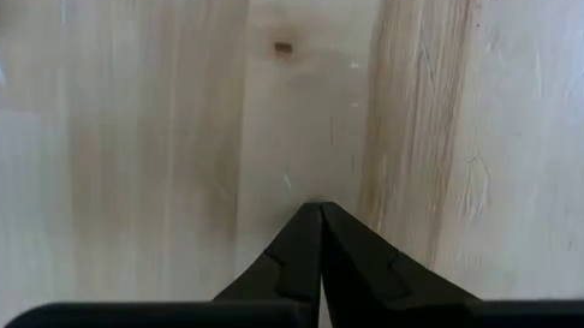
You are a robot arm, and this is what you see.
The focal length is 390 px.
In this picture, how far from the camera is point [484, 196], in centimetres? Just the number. 10.9
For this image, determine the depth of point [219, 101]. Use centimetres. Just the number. 9.6
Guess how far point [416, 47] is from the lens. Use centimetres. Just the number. 9.6
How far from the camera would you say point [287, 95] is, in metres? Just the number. 0.097
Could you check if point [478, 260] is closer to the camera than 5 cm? no
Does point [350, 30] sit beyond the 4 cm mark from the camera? yes
